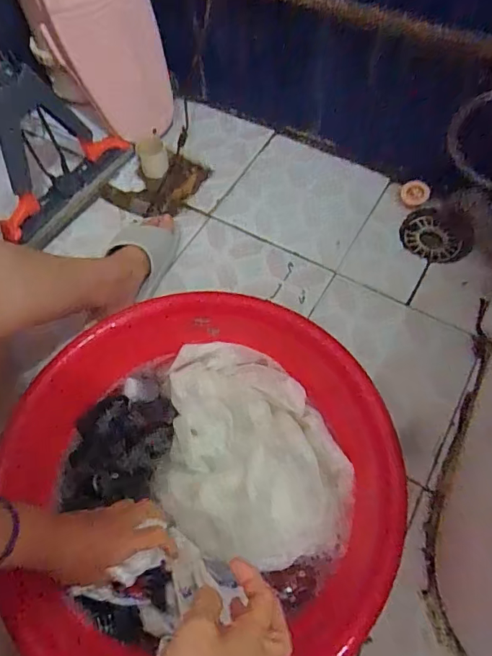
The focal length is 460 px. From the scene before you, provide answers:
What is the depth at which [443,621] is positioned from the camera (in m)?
0.527

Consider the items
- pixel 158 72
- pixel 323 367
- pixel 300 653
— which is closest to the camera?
pixel 300 653

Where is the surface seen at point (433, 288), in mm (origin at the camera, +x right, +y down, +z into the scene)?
(301, -63, 737)

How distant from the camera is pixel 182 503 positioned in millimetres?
535

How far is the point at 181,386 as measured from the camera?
22.68 inches

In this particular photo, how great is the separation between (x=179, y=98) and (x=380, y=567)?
90.7 cm

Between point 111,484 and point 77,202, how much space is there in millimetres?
502

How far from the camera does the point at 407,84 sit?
2.351 feet

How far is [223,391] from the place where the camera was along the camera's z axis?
564 millimetres

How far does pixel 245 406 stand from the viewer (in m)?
0.549

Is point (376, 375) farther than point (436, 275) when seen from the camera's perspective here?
No

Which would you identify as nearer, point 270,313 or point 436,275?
point 270,313

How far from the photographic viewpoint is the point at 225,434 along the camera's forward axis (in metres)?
0.546

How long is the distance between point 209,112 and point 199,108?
24 mm

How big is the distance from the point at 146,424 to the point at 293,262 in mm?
359

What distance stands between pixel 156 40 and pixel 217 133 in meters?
0.188

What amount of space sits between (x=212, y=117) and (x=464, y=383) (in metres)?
0.696

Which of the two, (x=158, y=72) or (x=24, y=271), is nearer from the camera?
(x=24, y=271)

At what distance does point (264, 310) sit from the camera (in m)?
0.555

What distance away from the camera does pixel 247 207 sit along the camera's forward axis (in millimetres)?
819

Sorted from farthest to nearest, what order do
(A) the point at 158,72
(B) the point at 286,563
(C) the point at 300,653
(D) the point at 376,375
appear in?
(A) the point at 158,72
(D) the point at 376,375
(B) the point at 286,563
(C) the point at 300,653

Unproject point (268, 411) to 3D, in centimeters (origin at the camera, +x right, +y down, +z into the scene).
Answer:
(2.6, 10.0, 54.5)

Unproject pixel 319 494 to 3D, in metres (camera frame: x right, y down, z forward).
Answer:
(0.082, 0.187, 0.515)
